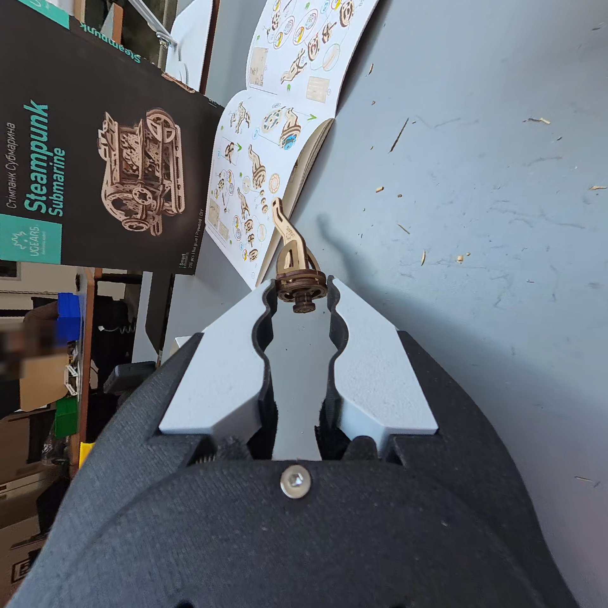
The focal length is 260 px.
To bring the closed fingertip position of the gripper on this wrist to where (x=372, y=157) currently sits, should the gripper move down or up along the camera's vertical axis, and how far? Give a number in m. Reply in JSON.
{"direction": "up", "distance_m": 0.077}

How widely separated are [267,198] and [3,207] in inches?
8.55

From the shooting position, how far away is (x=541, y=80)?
0.343 feet

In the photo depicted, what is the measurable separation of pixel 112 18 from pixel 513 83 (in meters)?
1.785

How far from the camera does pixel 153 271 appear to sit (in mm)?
308

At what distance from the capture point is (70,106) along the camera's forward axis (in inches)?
8.21

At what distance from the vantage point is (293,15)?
0.202m

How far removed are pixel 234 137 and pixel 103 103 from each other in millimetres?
111

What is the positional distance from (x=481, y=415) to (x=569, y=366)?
0.065 meters

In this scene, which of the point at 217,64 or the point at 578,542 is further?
the point at 217,64

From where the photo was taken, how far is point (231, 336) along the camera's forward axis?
9.3 cm

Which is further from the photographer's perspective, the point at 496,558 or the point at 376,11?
the point at 376,11

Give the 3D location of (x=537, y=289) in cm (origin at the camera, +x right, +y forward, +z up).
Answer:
(9.6, 10.5, 0.6)

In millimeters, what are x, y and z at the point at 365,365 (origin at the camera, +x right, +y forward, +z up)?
(19, 80, -19)

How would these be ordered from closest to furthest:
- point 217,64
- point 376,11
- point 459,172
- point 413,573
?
point 413,573 < point 459,172 < point 376,11 < point 217,64

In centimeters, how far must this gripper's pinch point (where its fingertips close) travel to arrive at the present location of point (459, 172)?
9.6

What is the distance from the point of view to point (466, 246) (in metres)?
0.123

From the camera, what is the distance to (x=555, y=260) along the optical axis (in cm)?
10.1

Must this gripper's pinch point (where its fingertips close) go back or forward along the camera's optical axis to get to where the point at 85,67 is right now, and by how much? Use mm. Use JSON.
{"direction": "forward", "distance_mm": 52}

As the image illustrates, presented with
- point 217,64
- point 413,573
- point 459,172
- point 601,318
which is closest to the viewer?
point 413,573

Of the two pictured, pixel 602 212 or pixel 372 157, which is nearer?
pixel 602 212

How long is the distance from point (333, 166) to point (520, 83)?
0.101m

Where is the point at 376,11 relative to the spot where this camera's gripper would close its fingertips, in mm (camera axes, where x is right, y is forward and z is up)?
(46, 6, 167)

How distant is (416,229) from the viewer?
0.459 ft

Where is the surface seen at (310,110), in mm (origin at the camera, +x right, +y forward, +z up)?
(5, 192, 146)

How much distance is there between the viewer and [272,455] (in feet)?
0.736

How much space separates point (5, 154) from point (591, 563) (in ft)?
1.353
